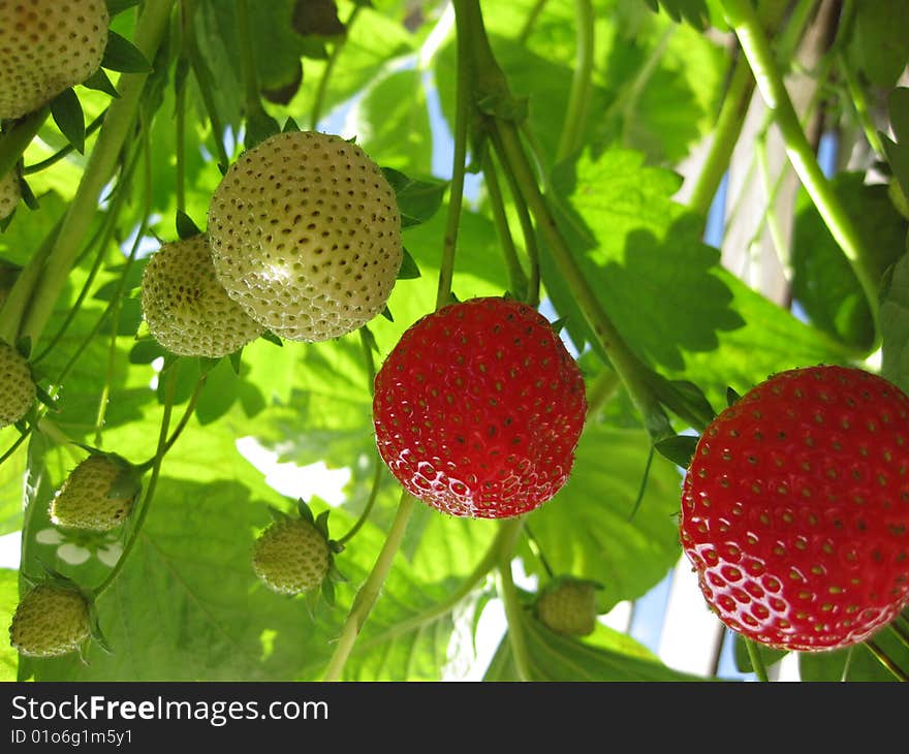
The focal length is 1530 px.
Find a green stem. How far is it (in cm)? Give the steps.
Position in the image: (580, 282)
Edges: (496, 124), (660, 431)
Span in the image = √((660 − 496)² + (431 − 124)²) = 348 px
Real span ≈ 5.2 cm
Distance = focal length × real span ÷ span in the image = 1530 × 5.2 ÷ 348 = 22.9 cm
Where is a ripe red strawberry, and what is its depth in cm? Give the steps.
Position in the image: (480, 409)
Edges: (478, 300), (480, 516)
Span in the image = √((480 − 478)² + (516 − 300)²) = 216 px
Real span ≈ 3.1 cm
Distance = focal length × real span ÷ span in the image = 1530 × 3.1 ÷ 216 = 22.0 cm
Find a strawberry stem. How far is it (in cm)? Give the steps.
Position in the image: (149, 490)
Edges: (97, 597), (176, 370)
Span in the image = √((176 − 97)² + (597 − 370)²) = 240 px
Real span ≈ 3.7 cm
Distance = focal length × real span ÷ span in the image = 1530 × 3.7 ÷ 240 = 23.6 cm
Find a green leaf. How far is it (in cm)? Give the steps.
Position in the image: (578, 659)
Edges: (496, 653), (700, 678)
Span in the image = √((700 − 496)² + (678 − 653)²) = 206 px
Real span ≈ 4.3 cm
Distance = focal length × real span ÷ span in the image = 1530 × 4.3 ÷ 206 = 31.9 cm
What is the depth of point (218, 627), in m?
0.31
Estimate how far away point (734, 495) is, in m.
0.20
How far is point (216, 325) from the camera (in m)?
0.22
